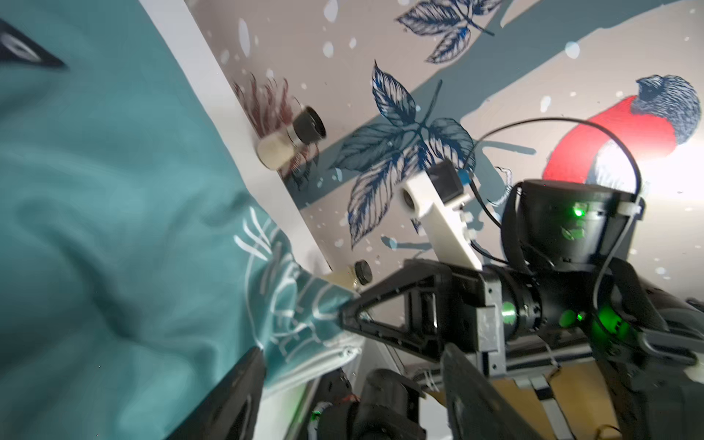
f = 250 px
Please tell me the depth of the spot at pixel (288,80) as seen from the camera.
54.0 centimeters, roughly.
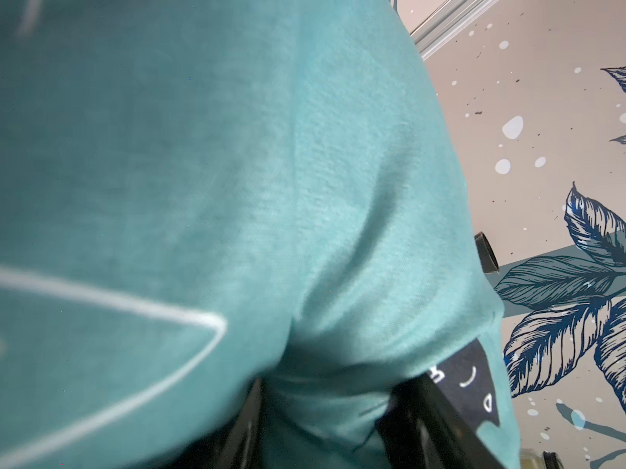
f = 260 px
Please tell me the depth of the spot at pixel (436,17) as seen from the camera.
46.3 centimeters, roughly.
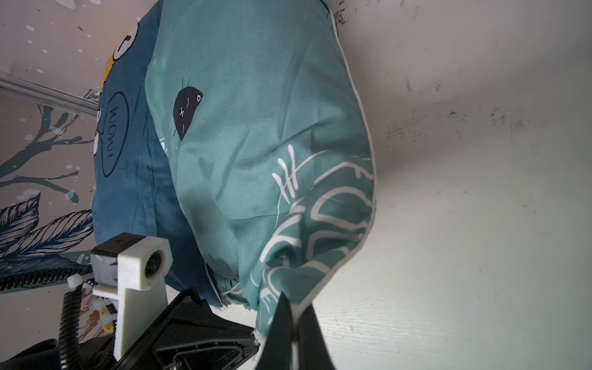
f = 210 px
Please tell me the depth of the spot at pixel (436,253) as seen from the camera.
22.5 centimeters, roughly.
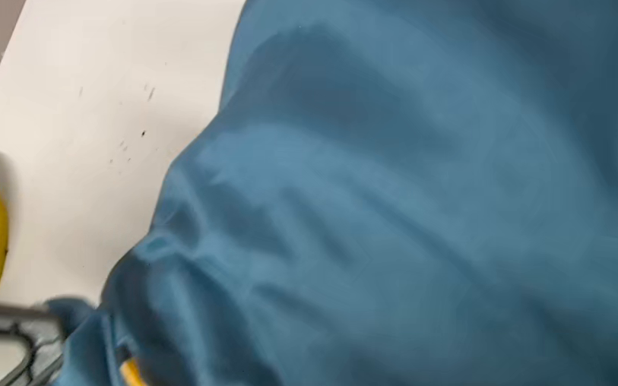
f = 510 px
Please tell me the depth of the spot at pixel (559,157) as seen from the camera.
11.5 centimeters, roughly.
